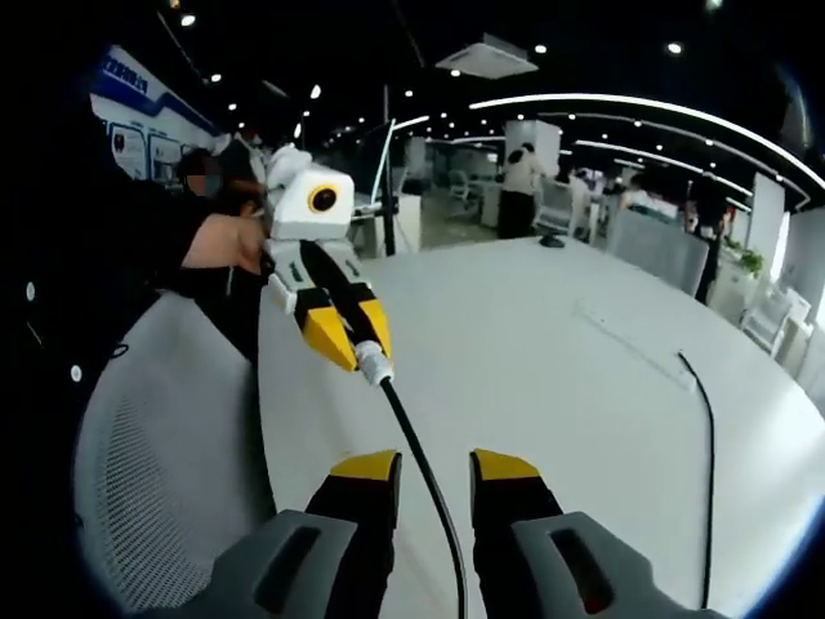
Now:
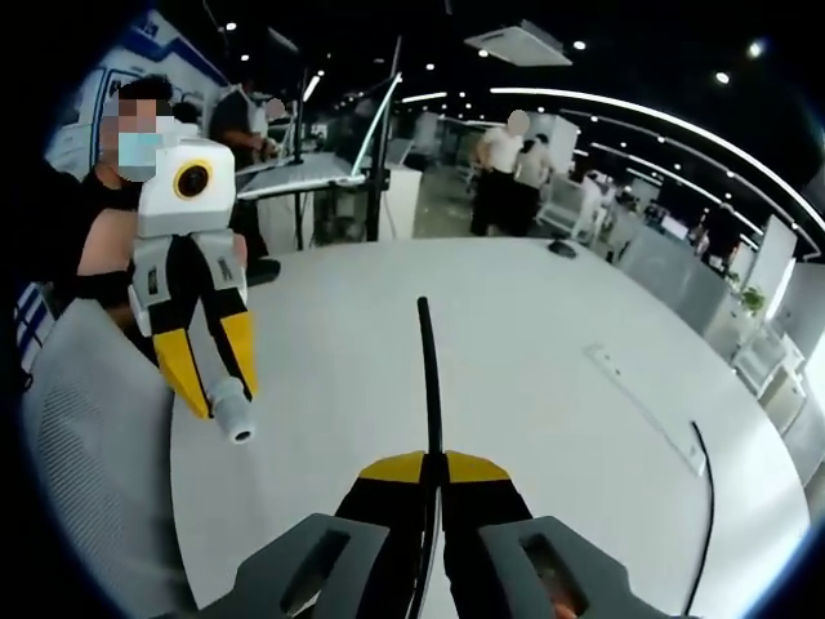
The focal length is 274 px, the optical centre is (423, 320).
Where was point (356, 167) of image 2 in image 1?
[374, 194]
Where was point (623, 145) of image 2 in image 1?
[604, 136]
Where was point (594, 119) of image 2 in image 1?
[572, 116]
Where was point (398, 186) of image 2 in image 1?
[405, 210]
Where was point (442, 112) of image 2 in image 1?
[428, 135]
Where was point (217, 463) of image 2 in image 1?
[305, 403]
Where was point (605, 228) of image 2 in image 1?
[601, 223]
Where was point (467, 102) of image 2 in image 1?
[450, 122]
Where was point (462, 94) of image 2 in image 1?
[443, 115]
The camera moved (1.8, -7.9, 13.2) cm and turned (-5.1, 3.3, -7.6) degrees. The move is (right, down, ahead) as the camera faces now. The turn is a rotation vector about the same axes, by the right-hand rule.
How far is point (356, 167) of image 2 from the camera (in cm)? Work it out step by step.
In image 1: (374, 194)
Lens distortion: too large to triangulate
Depth by eye ≈ 48.3 cm
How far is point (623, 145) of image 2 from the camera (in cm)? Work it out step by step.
In image 1: (604, 136)
Lens distortion: too large to triangulate
Depth by eye ≈ 291.5 cm
